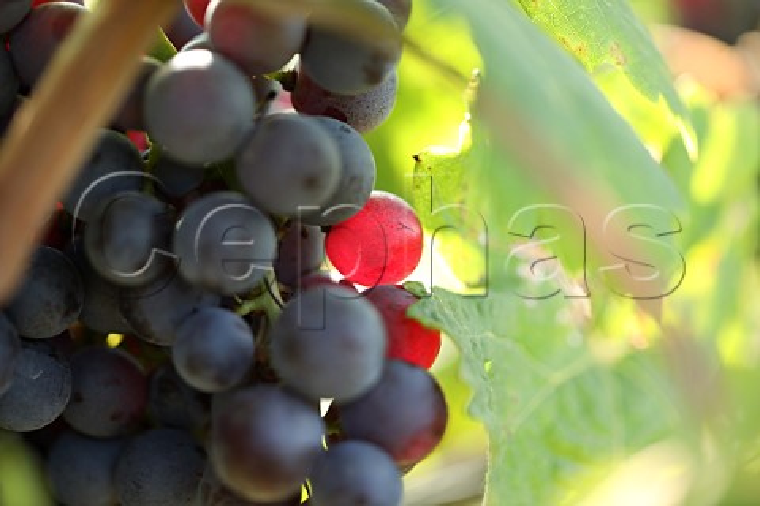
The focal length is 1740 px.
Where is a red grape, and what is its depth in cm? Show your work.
Position in the image: (377, 242)
Opposite edges: (336, 268), (415, 217)
Size in pixels = √((415 − 336)² + (268 − 217)²) = 94 px
True size ≈ 1.4 cm
Depth = focal length × true size ÷ size in pixels = 1740 × 1.4 ÷ 94 = 25.9 cm
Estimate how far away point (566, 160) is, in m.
0.212
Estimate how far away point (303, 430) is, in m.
0.216
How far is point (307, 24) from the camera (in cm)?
22.4
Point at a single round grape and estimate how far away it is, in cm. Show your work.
Position in the image: (328, 343)
Opposite edges: (277, 320), (382, 370)
Size in pixels = √((382 − 277)² + (370 − 320)²) = 116 px
True size ≈ 1.4 cm
Depth = focal length × true size ÷ size in pixels = 1740 × 1.4 ÷ 116 = 21.0 cm
